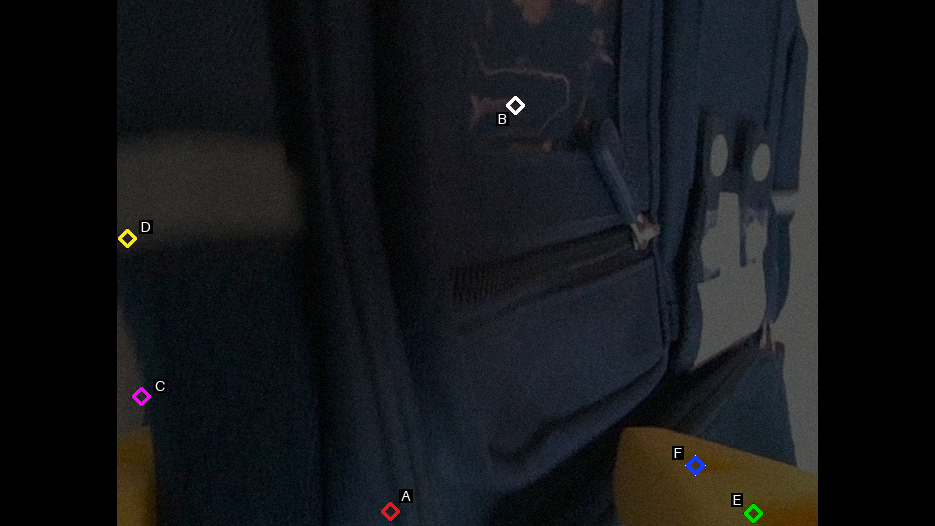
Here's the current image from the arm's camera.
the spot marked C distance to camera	140 mm
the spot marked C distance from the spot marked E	121 mm
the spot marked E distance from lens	74 mm
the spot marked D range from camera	70 mm
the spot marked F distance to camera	82 mm
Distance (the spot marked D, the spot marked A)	50 mm
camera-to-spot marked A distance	92 mm
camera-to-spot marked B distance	160 mm
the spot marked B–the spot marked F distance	100 mm
